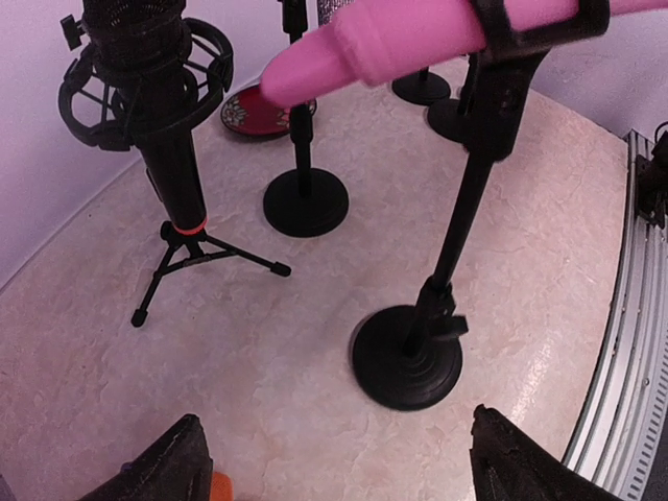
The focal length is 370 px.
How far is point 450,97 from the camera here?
2.064ft

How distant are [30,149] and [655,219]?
0.98m

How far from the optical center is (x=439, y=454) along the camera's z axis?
308 millimetres

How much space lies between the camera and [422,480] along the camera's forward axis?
294 millimetres

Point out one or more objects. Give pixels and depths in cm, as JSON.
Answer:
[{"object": "pink microphone", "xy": [386, 42], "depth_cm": 10.4}, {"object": "round-based stand", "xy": [453, 242], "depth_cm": 19.6}]

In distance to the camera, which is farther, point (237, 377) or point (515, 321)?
point (515, 321)

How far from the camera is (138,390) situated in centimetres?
33.5

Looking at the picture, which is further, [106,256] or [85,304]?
[106,256]

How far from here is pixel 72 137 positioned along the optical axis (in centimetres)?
42.3

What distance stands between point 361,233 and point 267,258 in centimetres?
11.8

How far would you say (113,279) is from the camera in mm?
409

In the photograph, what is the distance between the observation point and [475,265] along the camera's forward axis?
0.43 metres

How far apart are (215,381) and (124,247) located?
22.7 centimetres

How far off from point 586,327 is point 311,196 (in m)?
0.39

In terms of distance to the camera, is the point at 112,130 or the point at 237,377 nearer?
the point at 112,130

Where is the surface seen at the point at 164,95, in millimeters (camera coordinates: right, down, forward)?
(-83, -76, 156)

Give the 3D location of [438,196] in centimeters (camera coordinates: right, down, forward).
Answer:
(14.2, -7.4, 48.7)

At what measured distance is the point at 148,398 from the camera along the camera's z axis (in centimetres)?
33.2
